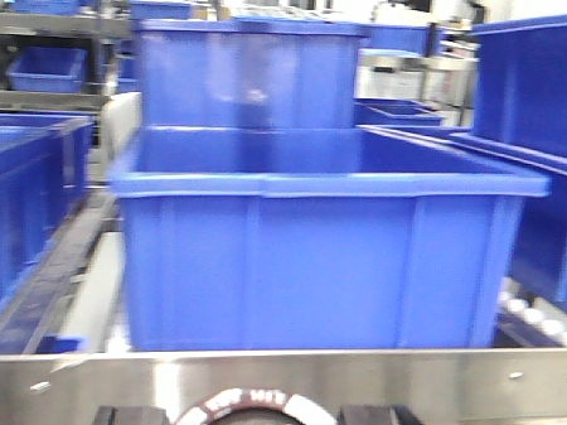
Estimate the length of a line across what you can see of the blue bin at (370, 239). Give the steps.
Real span ≈ 33.1 cm
Edge pixels: (126, 239), (512, 239)
Span in the image = 512 − 126 = 386 px
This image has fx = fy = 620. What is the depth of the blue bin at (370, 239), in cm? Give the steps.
Distance from the camera = focal length × real span / span in the image = 620 × 33.1 / 386 = 53.2 cm
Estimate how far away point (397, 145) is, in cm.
80.8
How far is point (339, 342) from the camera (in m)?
0.559
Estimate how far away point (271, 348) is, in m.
0.560
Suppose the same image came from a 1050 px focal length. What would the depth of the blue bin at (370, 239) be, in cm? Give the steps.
Distance from the camera = focal length × real span / span in the image = 1050 × 33.1 / 386 = 90.0 cm
